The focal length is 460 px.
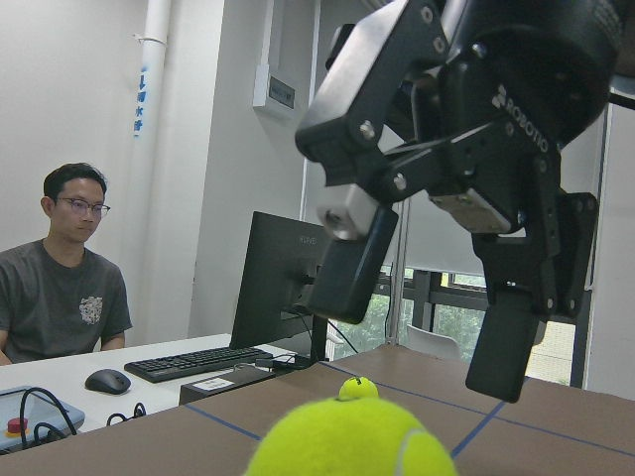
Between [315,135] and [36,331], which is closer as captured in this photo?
[315,135]

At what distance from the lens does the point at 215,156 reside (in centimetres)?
239.0

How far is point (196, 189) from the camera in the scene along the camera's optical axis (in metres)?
2.36

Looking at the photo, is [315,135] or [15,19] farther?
[15,19]

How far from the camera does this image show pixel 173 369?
1.21m

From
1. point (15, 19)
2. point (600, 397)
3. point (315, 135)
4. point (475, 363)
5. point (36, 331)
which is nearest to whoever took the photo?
point (315, 135)

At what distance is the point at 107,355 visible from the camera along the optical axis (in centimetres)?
133.6

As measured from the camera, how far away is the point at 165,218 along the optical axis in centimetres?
245.6

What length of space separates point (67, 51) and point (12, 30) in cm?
25.8

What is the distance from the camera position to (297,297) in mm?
1255

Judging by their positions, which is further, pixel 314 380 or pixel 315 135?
pixel 314 380

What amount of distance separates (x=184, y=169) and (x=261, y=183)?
48.2 cm

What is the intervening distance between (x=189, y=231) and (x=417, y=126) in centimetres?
230.1

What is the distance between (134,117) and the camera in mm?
2656

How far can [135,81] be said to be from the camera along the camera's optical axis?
2.65 metres

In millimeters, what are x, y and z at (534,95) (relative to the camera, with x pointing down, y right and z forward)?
(-58, 87, 185)

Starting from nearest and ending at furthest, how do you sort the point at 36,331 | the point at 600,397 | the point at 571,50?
the point at 571,50
the point at 600,397
the point at 36,331

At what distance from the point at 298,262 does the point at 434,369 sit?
44.1cm

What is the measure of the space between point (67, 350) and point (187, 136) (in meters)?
1.28

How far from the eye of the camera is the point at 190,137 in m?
2.40

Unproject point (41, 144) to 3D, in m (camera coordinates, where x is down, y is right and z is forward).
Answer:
(-0.469, -1.354, 2.251)

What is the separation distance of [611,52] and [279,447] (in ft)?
0.61

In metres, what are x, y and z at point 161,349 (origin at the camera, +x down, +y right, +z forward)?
(0.346, -0.493, 1.452)
